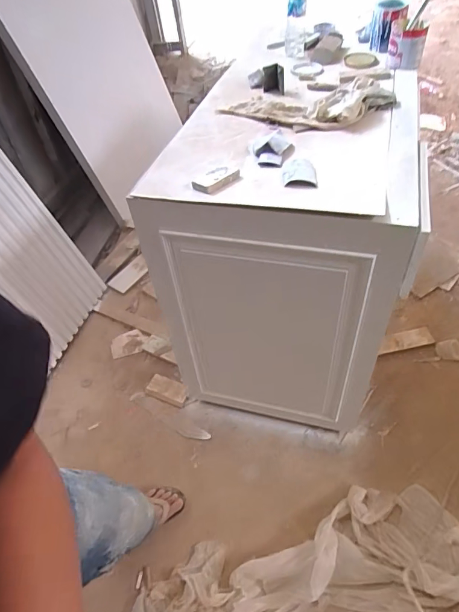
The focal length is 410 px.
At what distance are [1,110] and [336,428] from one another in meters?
2.423

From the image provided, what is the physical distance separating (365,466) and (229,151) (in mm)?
1050

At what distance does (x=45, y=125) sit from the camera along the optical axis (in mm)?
2379

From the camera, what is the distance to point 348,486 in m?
1.257

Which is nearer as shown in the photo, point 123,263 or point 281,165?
point 281,165

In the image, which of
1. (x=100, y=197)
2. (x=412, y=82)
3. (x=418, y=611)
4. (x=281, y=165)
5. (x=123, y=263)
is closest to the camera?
(x=281, y=165)

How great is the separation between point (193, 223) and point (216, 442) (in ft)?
2.819

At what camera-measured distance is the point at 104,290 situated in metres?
2.115

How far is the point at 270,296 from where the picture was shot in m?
1.009

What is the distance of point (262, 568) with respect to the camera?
1090mm

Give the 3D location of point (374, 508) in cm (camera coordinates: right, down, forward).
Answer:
(44.0, 61.2, 121.1)

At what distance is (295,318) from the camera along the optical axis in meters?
1.051

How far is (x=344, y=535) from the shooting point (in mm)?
1170

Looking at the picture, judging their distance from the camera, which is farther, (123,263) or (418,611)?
(123,263)

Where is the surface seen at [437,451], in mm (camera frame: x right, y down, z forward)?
(686, 478, 1323)

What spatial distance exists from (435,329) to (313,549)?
3.229 ft

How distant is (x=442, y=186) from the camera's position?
229.1cm

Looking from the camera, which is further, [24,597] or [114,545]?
[114,545]

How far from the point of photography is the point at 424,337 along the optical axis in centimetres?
162.0

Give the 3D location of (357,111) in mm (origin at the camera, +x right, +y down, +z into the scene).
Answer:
(315, -474, 1001)

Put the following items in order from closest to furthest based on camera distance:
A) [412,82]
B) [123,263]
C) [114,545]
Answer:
[114,545]
[412,82]
[123,263]

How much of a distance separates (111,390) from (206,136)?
107.6cm

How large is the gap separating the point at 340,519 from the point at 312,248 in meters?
0.849
